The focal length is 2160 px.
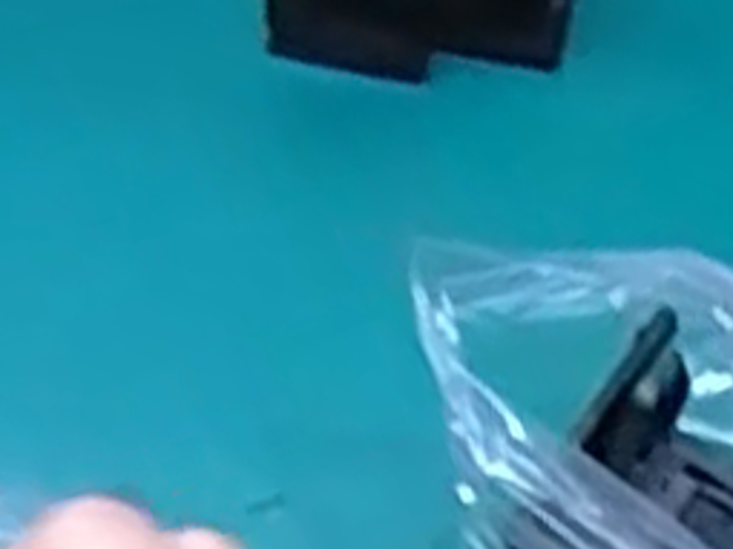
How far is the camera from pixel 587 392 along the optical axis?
39.9 centimetres

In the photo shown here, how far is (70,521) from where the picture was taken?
0.34 m

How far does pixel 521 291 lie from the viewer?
1.255ft

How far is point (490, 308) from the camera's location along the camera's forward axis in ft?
1.25

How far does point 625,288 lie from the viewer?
38.5cm

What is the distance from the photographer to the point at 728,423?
482 mm

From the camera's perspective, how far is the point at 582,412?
0.40m

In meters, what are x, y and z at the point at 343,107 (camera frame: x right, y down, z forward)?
(-0.006, -0.040, 0.527)

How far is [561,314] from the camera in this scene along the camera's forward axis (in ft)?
1.27

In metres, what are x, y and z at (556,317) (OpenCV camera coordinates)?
(0.034, 0.008, 0.386)

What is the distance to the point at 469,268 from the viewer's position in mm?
379
